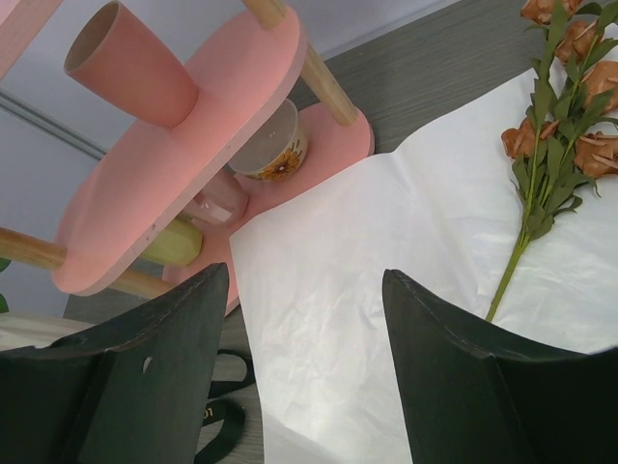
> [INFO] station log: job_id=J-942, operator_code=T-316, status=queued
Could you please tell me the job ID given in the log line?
J-942
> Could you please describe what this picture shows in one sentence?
Two dark gripper fingers are held above a white sheet with a stem of orange-brown flowers on it, next to a pink tiered shelf holding several cups.
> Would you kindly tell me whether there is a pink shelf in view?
Yes, there is.
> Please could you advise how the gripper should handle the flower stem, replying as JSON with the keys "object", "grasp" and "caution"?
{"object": "flower stem", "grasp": "close gently around the bare lower part of the green stem", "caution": "avoid squeezing the blooms or leaves"}
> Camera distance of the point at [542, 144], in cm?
approx. 34.9cm
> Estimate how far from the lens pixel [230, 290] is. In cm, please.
approx. 50.1cm
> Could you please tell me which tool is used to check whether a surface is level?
A spirit level
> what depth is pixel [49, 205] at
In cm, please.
approx. 83.7cm
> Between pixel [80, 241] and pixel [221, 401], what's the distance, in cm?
approx. 25.2cm
